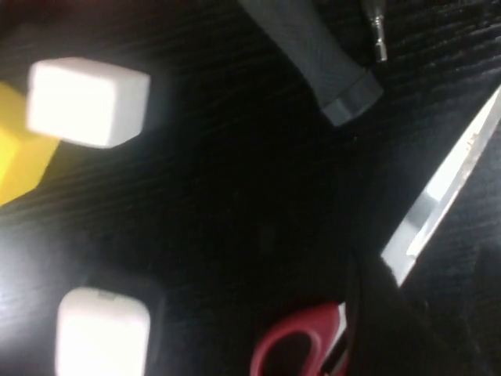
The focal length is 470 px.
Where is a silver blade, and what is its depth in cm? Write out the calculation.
Position in the image: (409, 239)
Opposite edges: (433, 175), (459, 191)
Apparent size = √((459 − 433)² + (191 − 175)²) = 31 px
Real size ≈ 1.3 cm
Depth = focal length × real size ÷ apparent size = 470 × 1.3 ÷ 31 = 19.7 cm
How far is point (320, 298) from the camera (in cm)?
22.0
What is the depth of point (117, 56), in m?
0.201
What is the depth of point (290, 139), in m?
0.201
